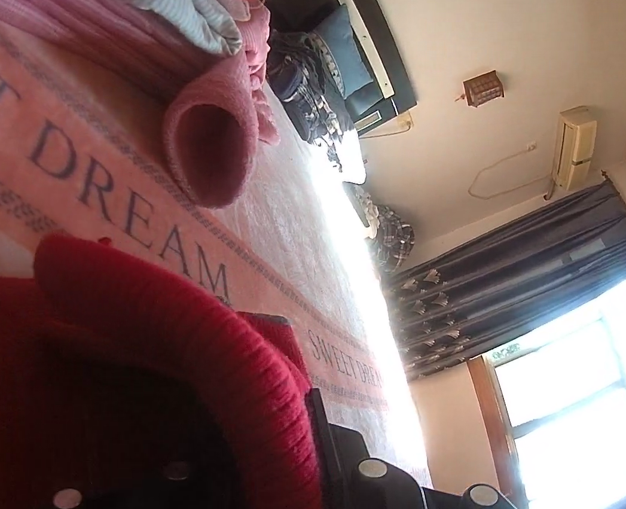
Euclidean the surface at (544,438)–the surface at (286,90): 275.2cm.
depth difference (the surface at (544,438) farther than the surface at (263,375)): 200.0cm.
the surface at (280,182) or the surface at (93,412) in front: The surface at (93,412).
